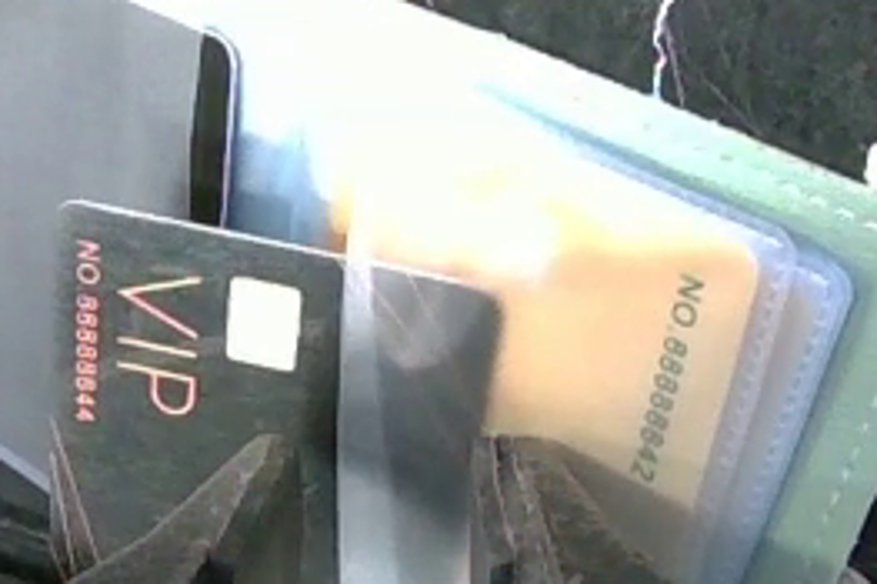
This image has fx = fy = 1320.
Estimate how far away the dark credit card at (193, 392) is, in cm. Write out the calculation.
Actual span ≈ 3.6 cm
Endpoints: (54, 387), (337, 399)
Apparent span = √((337 − 54)² + (399 − 387)²) = 283 px
Distance = focal length × actual span ÷ apparent span = 1320 × 3.6 ÷ 283 = 16.8 cm
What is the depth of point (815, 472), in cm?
13.5
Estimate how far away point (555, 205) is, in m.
0.138
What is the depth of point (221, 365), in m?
0.159
